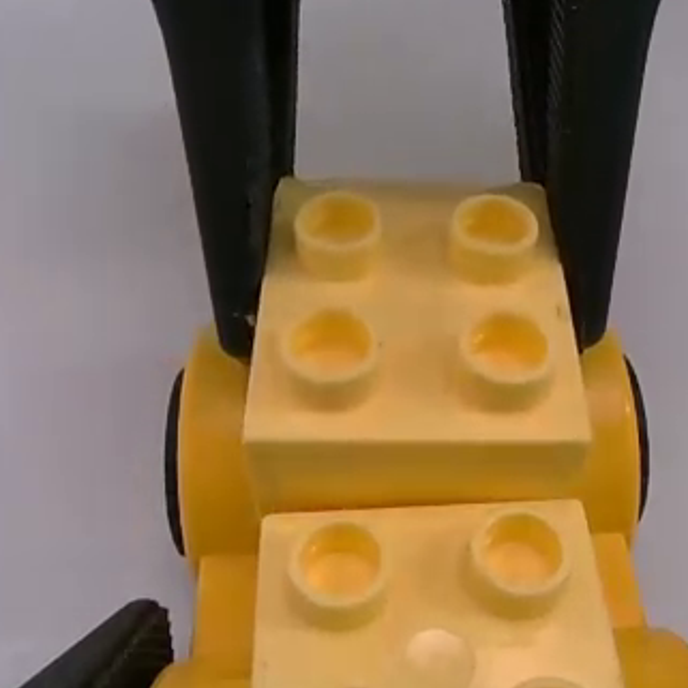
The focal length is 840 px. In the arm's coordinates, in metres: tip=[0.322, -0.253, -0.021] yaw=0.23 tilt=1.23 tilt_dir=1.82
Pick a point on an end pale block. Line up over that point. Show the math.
End pale block: pixel (412, 288)
Going straight down, the gripper lands at: (438, 644)
Offset right in the picture ≈ -0.003 m
Offset up in the picture ≈ 0.028 m
Picture right, in the arm's axes = (cos(yaw), sin(yaw)) = (cos(0.23), sin(0.23)) = (0.974, 0.228)
Picture up, in the arm's axes = (-sin(yaw), cos(yaw)) = (-0.228, 0.974)
Move = offset right · picture right + offset up · picture up = -0.003 · (0.974, 0.228) + 0.028 · (-0.228, 0.974) = (-0.009, 0.027) m
New position = tip + move = (0.322, -0.253) + (-0.009, 0.027) = (0.313, -0.226) m
Length of the move = √((-0.009)² + 0.027²) = 0.028 m
Lined up before the move (within 0.02 m)? 0.028 ≥ 0.02, so no
